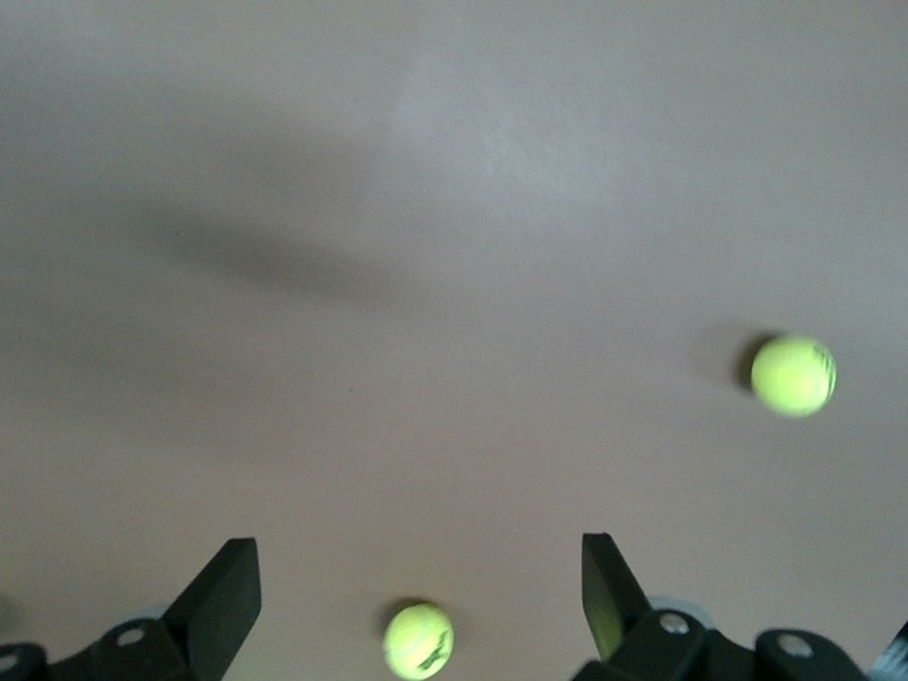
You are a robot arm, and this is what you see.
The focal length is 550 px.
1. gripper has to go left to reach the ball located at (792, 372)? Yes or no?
no
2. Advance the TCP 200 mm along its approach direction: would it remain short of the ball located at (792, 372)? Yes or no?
yes
